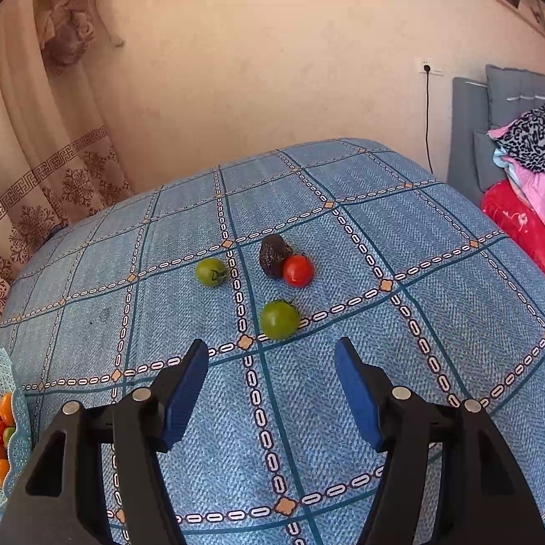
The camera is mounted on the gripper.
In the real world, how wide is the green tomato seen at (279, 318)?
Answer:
0.029 m
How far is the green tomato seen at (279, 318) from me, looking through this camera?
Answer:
0.185 m
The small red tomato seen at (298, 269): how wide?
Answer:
0.026 m
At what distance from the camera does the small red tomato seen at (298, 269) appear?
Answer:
0.218 m
